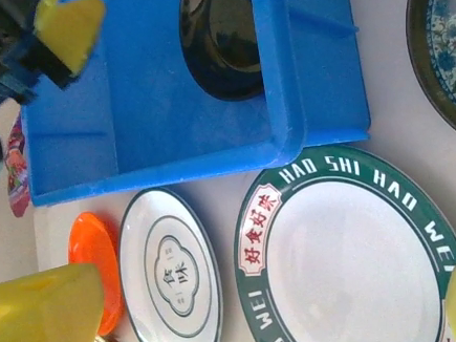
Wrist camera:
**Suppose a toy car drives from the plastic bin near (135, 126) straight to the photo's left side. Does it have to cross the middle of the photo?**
No.

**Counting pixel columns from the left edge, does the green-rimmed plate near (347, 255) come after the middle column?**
Yes.

